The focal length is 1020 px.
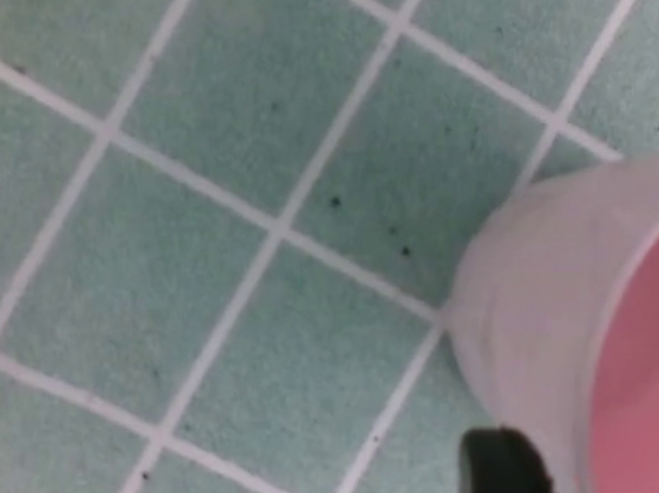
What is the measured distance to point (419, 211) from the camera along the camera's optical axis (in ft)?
0.702

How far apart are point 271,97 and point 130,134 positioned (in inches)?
1.13

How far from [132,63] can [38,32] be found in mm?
18

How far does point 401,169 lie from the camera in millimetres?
213

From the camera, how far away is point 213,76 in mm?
202

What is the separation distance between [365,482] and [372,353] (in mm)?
27

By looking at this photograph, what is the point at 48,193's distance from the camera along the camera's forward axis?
0.196 metres

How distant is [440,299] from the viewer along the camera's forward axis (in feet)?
0.710

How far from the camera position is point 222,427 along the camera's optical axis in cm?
20.7

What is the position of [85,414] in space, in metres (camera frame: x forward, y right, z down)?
(0.201, -0.048, 0.033)

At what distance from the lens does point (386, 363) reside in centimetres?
21.4

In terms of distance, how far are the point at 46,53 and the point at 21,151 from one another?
0.063ft

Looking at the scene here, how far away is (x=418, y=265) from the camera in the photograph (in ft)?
0.705

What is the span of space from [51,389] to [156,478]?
27mm

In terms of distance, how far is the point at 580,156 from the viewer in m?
0.222

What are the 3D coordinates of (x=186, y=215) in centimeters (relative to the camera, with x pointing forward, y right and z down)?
(20.3, -2.8, -0.6)

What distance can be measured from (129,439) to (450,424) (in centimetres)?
6.7

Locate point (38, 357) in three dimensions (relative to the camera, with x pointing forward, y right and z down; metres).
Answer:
(0.198, -0.056, 0.021)
